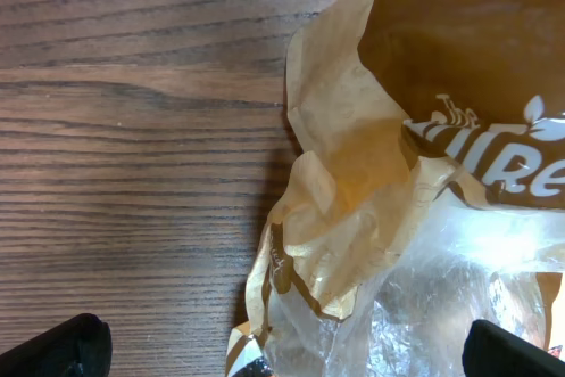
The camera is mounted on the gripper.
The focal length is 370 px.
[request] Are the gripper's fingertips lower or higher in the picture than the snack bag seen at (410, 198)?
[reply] Lower.
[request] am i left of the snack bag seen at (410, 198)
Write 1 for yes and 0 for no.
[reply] 1
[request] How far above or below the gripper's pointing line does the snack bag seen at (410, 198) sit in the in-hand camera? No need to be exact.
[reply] 4 cm up.
